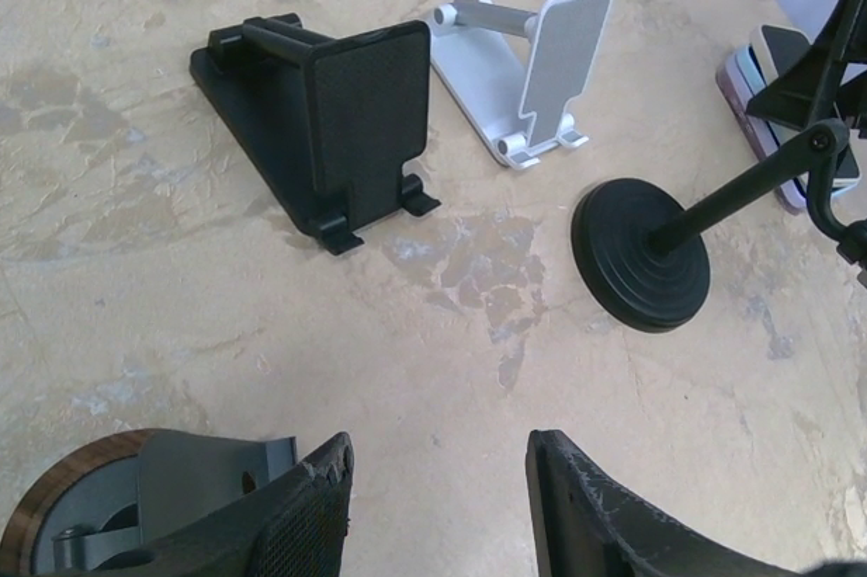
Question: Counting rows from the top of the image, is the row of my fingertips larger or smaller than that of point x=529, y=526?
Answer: smaller

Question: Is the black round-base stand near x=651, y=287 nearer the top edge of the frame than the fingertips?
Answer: yes

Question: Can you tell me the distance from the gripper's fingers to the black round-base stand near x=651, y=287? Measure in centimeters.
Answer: 28.2

